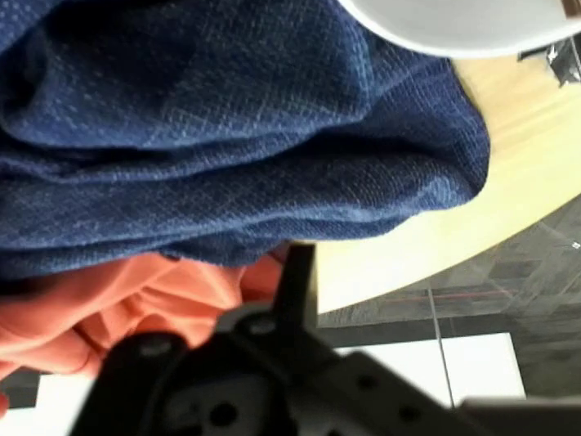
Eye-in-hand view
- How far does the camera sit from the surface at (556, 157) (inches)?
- Its depth is about 16.8 inches.
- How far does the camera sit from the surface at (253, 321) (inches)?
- Its depth is about 4.6 inches.
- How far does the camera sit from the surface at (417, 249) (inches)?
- Its depth is about 21.2 inches.
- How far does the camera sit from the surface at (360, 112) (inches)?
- Its depth is about 10.0 inches.
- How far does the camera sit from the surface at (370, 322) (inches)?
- Its depth is about 117.7 inches.
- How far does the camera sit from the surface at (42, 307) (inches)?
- Its depth is about 14.1 inches.
